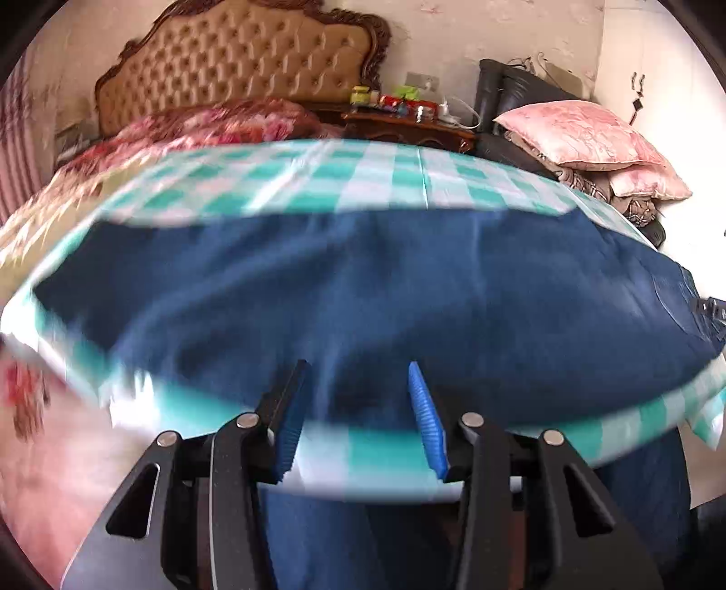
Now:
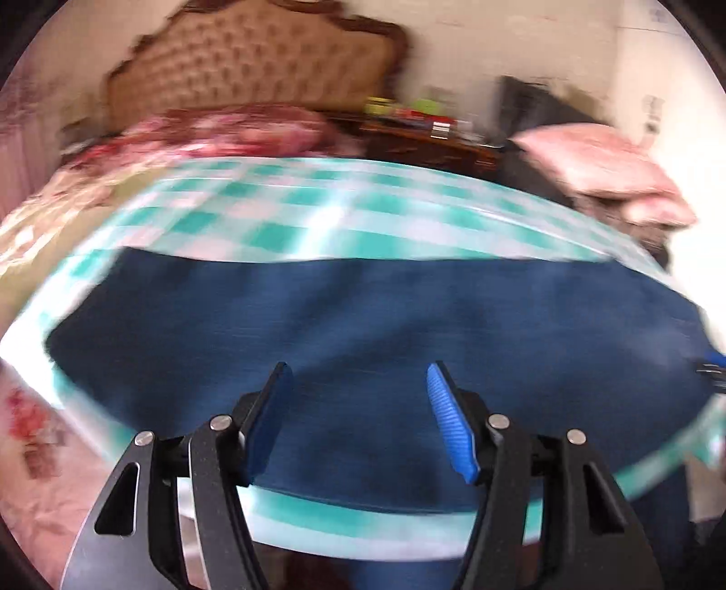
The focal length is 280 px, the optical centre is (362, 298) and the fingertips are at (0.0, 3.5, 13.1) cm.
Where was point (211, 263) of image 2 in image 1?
[174, 228]
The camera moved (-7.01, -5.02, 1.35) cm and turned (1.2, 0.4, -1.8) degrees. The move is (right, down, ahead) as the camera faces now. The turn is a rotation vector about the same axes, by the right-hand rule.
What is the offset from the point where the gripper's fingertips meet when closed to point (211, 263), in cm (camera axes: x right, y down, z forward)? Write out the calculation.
In image 1: (174, 228)
Lens distortion: too large to triangulate
Depth by eye ≈ 24.1 cm
Right of the camera ≈ -14.6 cm
Down from the camera ≈ -3.4 cm
Offset = (right, down, depth) - fingertips = (-14.6, -3.4, 24.1) - (0.0, 3.5, 13.1) = (-14.6, -6.9, 11.0) cm
Between the fingers? no
